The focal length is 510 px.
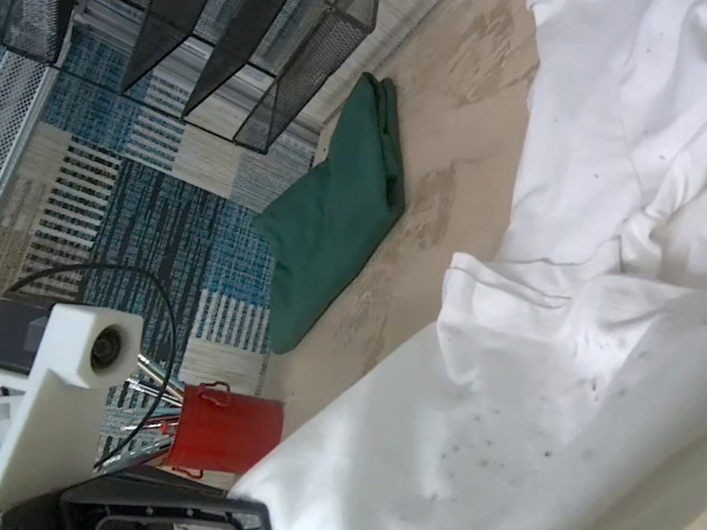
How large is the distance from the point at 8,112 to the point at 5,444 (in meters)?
0.64

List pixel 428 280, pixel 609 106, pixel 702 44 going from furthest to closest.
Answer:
1. pixel 428 280
2. pixel 609 106
3. pixel 702 44

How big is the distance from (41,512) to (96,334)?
69 millimetres

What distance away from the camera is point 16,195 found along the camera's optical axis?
766mm

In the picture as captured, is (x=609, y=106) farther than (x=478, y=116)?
No

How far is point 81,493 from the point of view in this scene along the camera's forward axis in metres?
0.23

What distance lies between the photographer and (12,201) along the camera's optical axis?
76.2 cm

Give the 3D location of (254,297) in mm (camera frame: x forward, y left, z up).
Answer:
(874, 148, -52)

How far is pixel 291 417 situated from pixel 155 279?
0.30 m

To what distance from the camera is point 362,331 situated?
0.53 m

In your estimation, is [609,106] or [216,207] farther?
[216,207]

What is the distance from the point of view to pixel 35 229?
766 millimetres

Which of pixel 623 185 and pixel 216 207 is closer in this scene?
pixel 623 185

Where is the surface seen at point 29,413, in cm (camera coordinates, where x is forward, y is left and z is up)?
(23.7, 12.9, -5.9)

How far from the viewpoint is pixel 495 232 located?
1.227 ft

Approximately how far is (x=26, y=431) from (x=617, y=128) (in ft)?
1.04

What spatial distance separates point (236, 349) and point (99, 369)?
59.4 centimetres

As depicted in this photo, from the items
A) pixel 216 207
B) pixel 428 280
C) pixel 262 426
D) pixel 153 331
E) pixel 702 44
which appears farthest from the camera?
pixel 216 207

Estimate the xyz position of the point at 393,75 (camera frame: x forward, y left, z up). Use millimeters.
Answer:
(675, -57, 224)

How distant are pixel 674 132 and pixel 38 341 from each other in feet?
0.99

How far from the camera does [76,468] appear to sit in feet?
0.83

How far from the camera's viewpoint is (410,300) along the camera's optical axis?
0.46 m

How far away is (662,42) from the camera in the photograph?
9.98 inches
